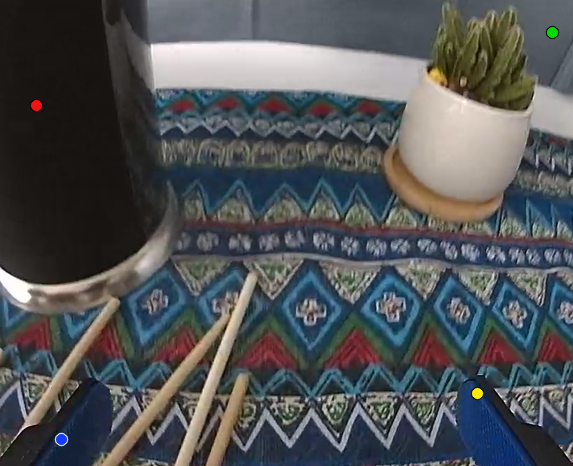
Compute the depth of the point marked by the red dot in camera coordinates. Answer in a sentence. Its depth is about 12.4 cm.
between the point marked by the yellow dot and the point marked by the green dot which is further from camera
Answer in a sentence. The point marked by the green dot sits farther back.
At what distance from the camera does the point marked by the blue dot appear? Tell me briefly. Estimated at 7.6 cm.
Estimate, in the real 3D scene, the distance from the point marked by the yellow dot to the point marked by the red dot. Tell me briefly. approx 16.1 cm
